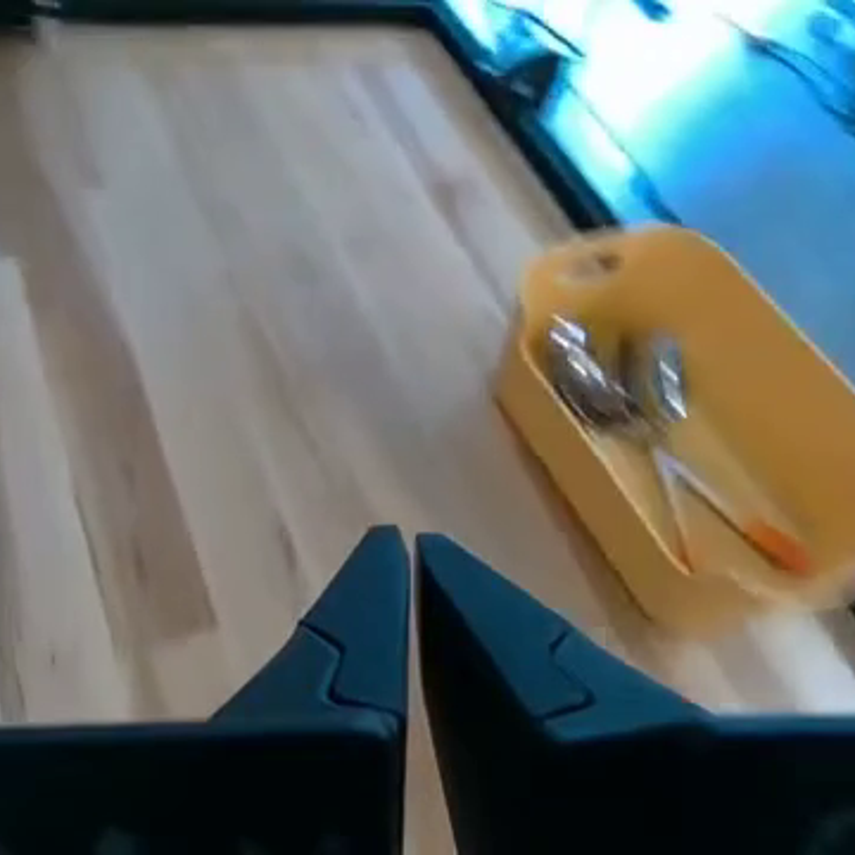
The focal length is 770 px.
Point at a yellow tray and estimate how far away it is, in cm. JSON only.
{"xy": [784, 440], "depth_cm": 41.9}
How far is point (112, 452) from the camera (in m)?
0.36
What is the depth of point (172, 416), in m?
0.38
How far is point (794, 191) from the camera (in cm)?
232.8
